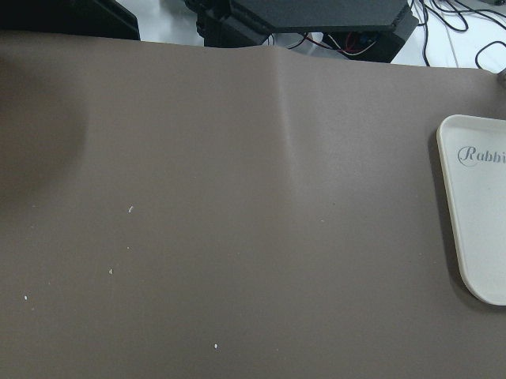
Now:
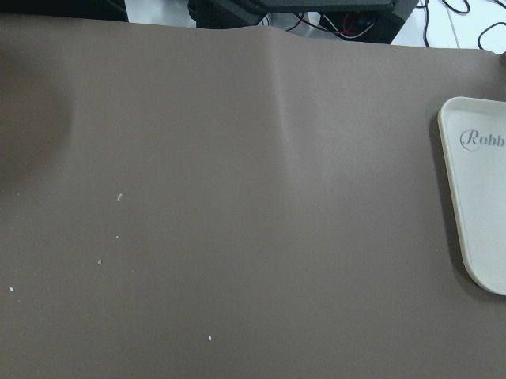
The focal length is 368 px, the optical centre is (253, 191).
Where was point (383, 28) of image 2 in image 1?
[384, 47]
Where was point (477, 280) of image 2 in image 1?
[473, 292]
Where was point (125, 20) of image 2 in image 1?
[137, 39]
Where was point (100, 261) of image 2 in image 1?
[111, 271]
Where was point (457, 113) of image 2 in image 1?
[455, 130]
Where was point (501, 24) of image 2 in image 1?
[498, 42]
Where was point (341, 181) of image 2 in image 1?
[344, 196]
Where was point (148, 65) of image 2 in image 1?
[158, 82]
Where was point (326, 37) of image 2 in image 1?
[329, 55]
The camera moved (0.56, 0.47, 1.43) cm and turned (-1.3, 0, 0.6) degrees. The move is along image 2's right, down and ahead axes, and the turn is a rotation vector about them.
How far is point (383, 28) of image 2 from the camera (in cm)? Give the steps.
Same point in image 1: (384, 47)
Lens distortion: small
Without the rotation = (384, 47) rotated by (1.3, 0, -0.6) degrees = (384, 36)
Parallax in y = 36 - 28 = 8 px, too small to triangulate
Depth by eye ≈ 50.9 cm
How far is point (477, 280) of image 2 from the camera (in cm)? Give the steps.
Same point in image 1: (473, 292)
Lens distortion: small
Without the rotation = (473, 292) rotated by (1.3, 0, -0.6) degrees = (473, 281)
Parallax in x = 473 - 477 = -4 px, too small to triangulate
Depth by eye ≈ 35.8 cm
